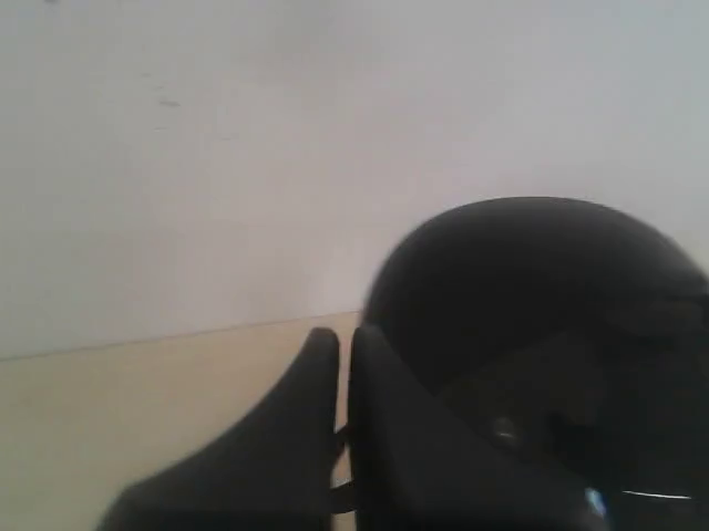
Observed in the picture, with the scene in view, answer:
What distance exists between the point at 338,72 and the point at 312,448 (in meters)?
0.59

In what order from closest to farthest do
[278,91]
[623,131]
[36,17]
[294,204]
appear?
[36,17] < [278,91] < [294,204] < [623,131]

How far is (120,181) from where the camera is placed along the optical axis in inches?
23.59

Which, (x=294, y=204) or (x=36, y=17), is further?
(x=294, y=204)

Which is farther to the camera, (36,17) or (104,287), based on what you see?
(104,287)

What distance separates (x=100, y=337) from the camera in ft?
2.31

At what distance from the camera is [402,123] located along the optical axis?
2.214ft

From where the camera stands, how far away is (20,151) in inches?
21.67

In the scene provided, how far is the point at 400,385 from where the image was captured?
8.9 centimetres

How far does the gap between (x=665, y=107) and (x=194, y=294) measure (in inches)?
27.87

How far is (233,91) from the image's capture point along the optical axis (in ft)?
1.93

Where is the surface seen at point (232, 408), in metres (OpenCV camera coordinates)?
(-0.143, 0.200, 0.653)

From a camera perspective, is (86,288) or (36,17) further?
(86,288)

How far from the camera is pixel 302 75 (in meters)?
0.60

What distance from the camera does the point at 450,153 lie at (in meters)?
0.72

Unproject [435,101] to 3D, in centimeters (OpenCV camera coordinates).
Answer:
(10.2, -17.2, 67.0)

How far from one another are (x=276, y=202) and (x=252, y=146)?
0.08 meters

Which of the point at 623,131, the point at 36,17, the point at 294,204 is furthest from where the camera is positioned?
the point at 623,131

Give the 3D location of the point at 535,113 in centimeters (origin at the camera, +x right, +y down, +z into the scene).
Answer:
(24.2, -16.9, 72.4)

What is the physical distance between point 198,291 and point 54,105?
28.1 centimetres

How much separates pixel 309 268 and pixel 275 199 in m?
0.13

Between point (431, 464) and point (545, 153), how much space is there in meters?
0.77

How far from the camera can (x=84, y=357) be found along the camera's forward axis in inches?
27.07
